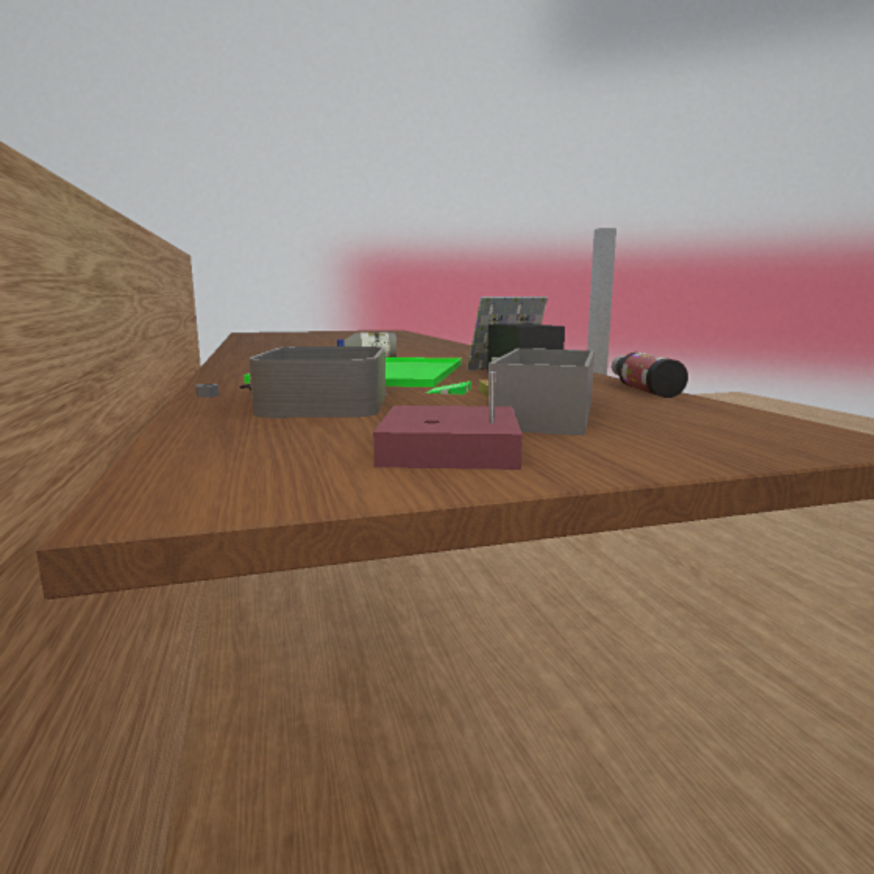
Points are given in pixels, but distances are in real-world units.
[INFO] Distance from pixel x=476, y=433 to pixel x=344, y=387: 0.23 m
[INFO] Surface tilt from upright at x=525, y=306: 22 degrees
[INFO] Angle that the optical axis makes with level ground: 13 degrees
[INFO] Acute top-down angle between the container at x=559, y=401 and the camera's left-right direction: 74 degrees
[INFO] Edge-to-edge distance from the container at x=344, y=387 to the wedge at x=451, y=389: 0.05 m
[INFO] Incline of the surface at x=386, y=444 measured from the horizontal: 90 degrees
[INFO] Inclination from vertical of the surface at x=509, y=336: 0 degrees
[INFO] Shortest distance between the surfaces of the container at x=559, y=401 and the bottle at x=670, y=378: 0.09 m
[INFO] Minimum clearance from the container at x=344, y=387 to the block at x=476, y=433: 0.09 m
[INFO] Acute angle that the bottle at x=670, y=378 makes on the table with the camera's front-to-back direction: 6 degrees
